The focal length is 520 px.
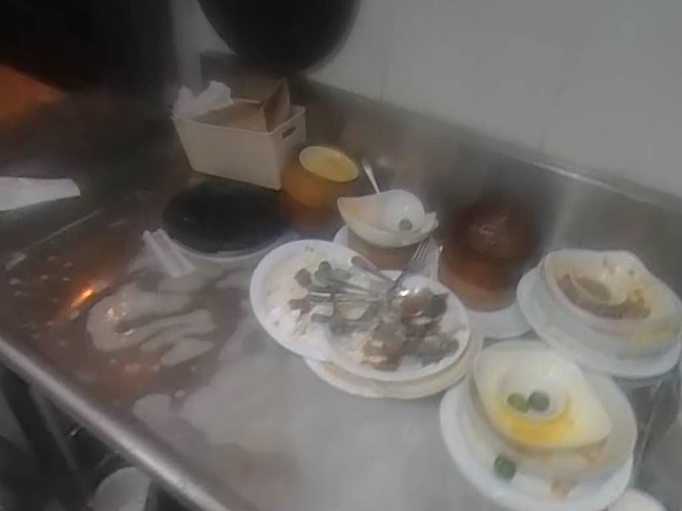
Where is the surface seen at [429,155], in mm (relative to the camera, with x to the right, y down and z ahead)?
(171, -194, 1005)

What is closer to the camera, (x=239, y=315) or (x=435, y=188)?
(x=239, y=315)

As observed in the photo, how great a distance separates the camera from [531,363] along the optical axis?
731mm

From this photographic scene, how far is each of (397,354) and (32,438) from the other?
0.74 meters

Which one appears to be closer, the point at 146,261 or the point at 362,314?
the point at 362,314

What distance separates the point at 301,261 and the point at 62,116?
0.92m

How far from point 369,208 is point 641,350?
492 millimetres

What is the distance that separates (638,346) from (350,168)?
0.57 m

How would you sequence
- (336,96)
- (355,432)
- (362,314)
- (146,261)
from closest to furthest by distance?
(355,432) < (362,314) < (146,261) < (336,96)

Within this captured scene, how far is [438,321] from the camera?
0.79m

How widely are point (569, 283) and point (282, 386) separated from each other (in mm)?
463

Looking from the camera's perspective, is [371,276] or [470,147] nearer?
[371,276]

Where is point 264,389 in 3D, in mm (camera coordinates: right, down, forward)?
(-107, 186, 721)

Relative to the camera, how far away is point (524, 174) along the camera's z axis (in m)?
1.00

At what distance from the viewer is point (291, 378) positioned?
0.73 m

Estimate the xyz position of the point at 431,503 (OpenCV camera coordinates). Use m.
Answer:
(0.107, 0.293, 0.614)

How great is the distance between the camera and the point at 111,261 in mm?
1018

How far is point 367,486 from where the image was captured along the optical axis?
622mm

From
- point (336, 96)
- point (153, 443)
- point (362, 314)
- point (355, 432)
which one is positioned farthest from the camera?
point (336, 96)

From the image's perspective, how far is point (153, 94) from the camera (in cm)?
117.8

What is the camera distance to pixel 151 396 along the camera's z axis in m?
0.70

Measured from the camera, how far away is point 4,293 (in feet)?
2.73

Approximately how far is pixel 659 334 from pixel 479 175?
454 mm
